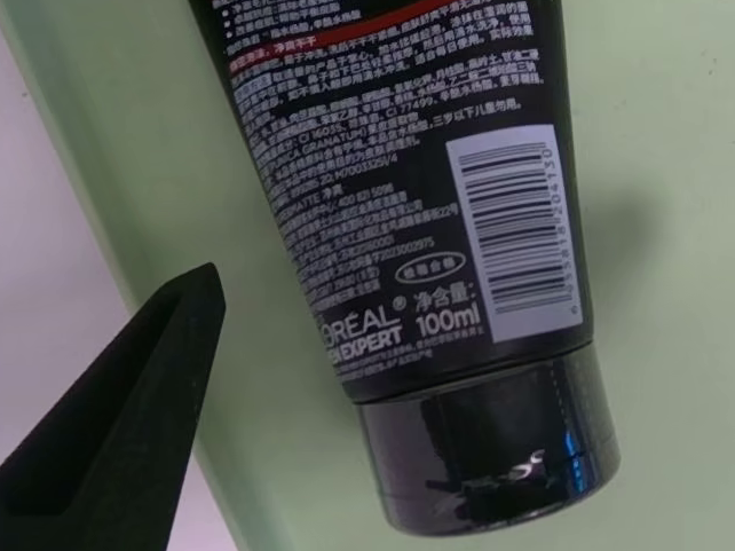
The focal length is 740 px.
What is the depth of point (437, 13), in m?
0.135
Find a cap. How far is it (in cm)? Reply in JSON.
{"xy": [491, 445], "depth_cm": 12.6}
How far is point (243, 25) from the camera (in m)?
0.142
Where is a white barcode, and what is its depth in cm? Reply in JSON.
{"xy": [506, 160], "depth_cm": 12.8}
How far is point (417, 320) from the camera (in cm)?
12.5
